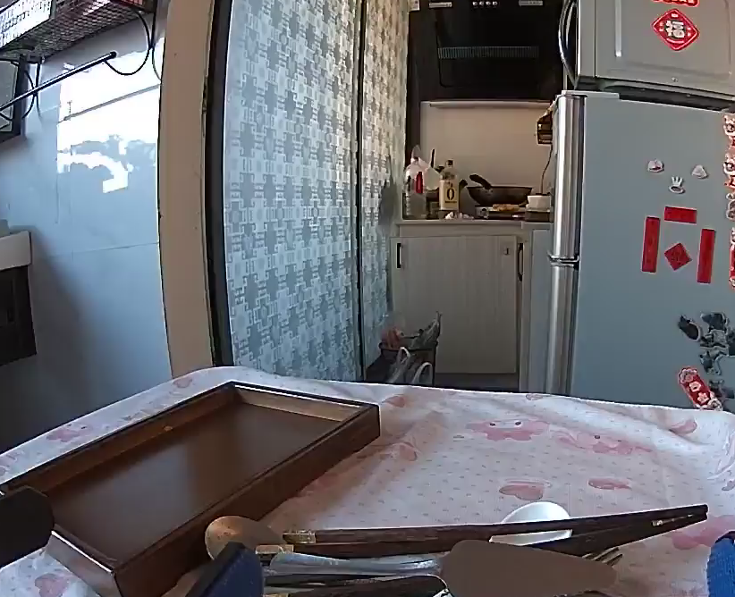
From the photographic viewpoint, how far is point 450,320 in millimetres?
2319

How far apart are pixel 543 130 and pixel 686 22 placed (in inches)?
59.88

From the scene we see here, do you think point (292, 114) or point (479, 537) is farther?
point (292, 114)

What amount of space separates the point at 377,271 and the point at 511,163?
3.064 feet

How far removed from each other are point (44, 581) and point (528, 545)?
0.289 m

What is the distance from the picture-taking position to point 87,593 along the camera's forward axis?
25.1 centimetres

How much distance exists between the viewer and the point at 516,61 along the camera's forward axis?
243.1cm

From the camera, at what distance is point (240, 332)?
1237mm

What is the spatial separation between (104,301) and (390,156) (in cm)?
169.5

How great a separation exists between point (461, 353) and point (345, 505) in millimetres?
2028

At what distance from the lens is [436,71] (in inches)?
103.21

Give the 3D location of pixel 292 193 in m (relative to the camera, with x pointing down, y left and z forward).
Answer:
(-0.288, 0.210, 1.485)

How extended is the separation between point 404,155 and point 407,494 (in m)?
2.446

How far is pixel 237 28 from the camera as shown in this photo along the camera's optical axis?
112.6 centimetres

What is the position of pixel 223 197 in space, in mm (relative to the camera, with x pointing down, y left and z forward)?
(-220, 312, 1137)

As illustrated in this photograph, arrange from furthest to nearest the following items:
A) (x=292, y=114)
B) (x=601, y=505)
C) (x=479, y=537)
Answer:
(x=292, y=114) > (x=601, y=505) > (x=479, y=537)

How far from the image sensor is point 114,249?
3.031ft

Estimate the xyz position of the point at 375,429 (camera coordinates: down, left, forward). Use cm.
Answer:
(11.0, -0.5, 45.7)

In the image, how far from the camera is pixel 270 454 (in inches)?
16.36

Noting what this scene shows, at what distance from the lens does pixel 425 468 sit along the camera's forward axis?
39.8cm

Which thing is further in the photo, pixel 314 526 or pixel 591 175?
pixel 591 175

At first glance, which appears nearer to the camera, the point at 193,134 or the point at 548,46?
the point at 193,134

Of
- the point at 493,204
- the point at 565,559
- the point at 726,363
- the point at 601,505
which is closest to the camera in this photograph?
the point at 565,559
